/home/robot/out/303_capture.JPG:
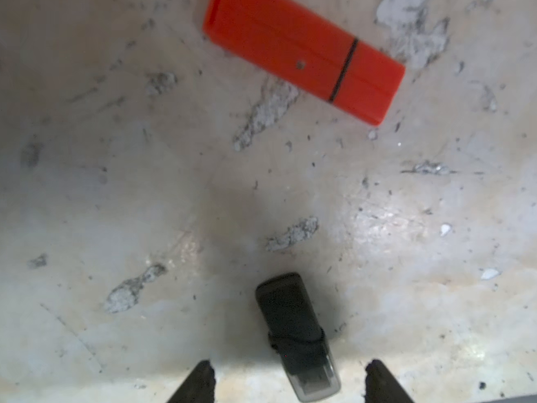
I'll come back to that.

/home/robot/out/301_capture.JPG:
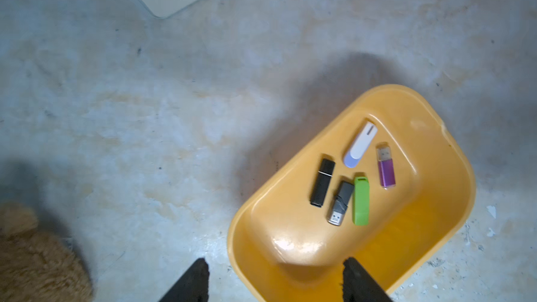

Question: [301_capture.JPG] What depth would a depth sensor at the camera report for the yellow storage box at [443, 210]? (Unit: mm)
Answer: 215

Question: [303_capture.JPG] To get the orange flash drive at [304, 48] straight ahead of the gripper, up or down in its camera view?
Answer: up

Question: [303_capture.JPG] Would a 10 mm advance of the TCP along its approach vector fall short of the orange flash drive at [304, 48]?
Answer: Yes

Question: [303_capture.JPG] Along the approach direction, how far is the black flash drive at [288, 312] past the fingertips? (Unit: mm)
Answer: 14

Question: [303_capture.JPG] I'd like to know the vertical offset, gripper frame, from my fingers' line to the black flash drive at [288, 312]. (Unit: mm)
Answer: up by 13

